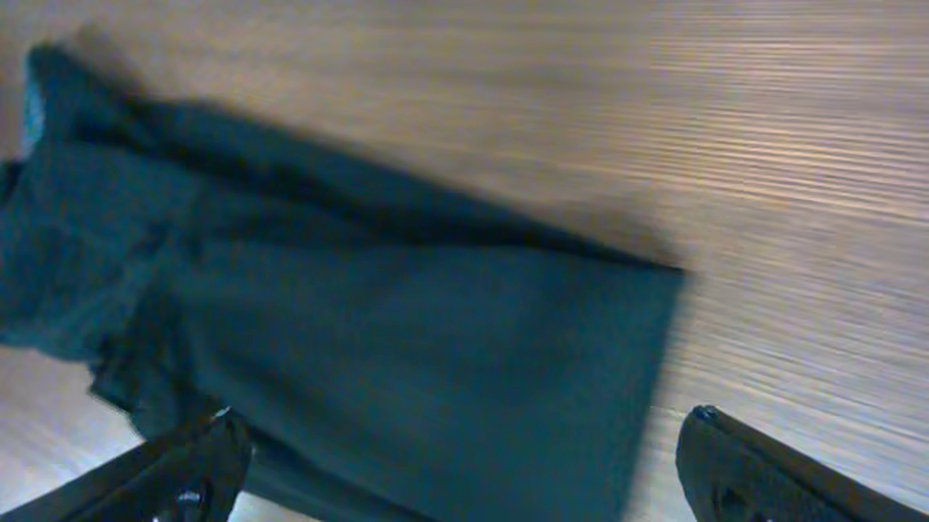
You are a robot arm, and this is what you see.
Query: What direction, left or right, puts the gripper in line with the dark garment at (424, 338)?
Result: left
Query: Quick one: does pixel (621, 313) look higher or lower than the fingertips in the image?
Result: higher
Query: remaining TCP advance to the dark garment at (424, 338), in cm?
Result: 11.2
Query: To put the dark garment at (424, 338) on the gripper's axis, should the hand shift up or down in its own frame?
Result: down
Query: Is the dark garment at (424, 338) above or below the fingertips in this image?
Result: above
